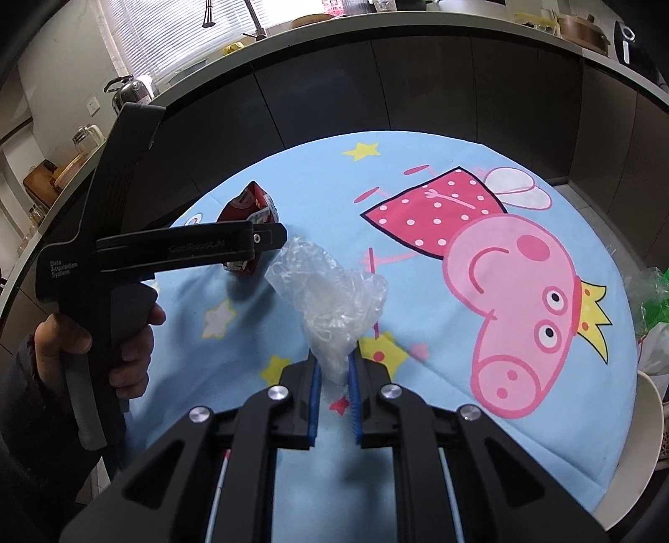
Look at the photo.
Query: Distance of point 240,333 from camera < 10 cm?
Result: No.
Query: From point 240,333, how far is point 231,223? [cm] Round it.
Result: 9
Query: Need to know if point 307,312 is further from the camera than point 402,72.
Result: No.
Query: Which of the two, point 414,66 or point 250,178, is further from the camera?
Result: point 414,66
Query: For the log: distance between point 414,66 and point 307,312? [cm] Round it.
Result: 80
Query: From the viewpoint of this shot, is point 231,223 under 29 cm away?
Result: Yes.
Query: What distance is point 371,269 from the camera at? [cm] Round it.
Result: 19
